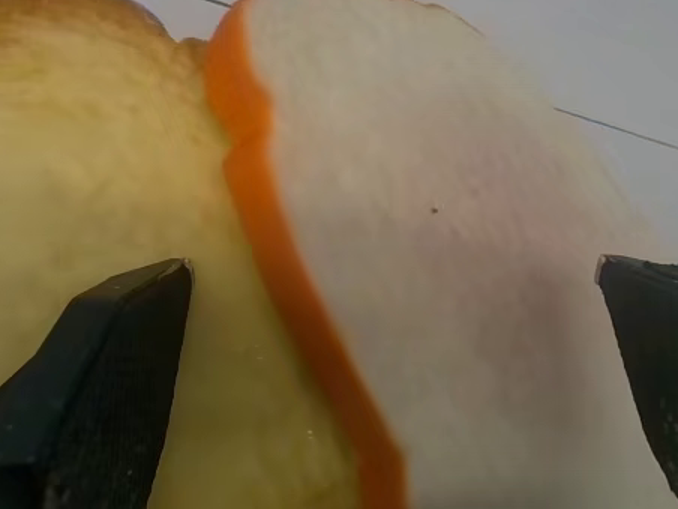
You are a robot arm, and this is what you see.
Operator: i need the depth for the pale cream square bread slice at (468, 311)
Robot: 4.2 in.
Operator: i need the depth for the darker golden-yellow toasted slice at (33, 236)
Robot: 3.7 in.
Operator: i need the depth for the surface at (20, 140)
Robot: 3.9 in.
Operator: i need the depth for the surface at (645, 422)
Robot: 3.4 in.
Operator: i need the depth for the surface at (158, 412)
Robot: 3.3 in.
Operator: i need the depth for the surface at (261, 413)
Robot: 3.8 in.
